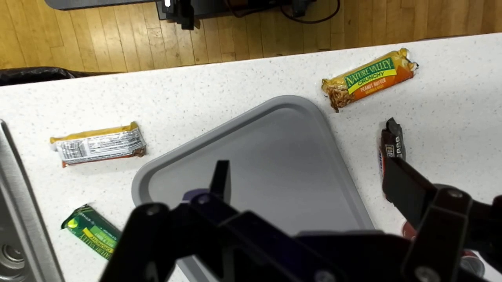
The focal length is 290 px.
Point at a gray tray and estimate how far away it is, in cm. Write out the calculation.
Position in the image: (293, 186)
Edge pixels: (134, 176), (343, 161)
Size in the image = sqrt((343 - 134)**2 + (176 - 161)**2) = 210 px
Physical size ~ 30.3 cm
Distance from the camera = focal length * physical size / size in the image = 290 * 30.3 / 210 = 41.8 cm
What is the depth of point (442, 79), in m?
0.407
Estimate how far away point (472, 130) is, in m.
0.430
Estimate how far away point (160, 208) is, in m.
0.106
